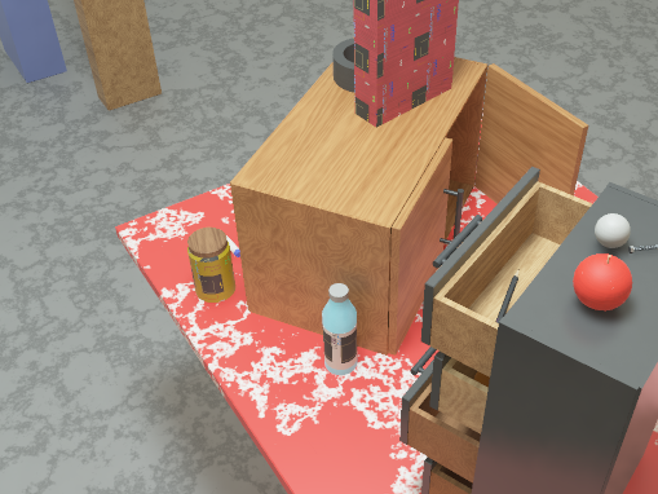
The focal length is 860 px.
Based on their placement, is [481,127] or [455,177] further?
[455,177]

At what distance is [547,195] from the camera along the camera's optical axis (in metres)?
1.105

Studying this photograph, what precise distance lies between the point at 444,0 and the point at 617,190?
0.509m

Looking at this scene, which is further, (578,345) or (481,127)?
(481,127)

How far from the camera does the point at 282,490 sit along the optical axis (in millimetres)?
2157

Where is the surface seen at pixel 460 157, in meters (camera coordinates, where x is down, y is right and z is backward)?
(-0.186, 0.272, -1.752)

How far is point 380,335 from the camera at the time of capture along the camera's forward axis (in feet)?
4.718

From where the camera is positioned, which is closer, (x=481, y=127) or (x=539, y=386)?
(x=539, y=386)

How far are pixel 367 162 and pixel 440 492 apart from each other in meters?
0.526

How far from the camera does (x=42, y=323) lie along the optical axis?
2599 mm

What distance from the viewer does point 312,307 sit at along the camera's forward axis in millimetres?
1467

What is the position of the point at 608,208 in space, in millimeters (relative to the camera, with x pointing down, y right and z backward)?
(-47, 340, -1022)

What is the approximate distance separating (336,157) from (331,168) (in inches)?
1.24

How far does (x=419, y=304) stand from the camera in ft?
5.024

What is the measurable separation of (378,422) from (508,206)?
479 millimetres

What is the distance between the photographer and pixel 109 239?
112.63 inches

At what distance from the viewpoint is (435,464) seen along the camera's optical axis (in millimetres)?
1194
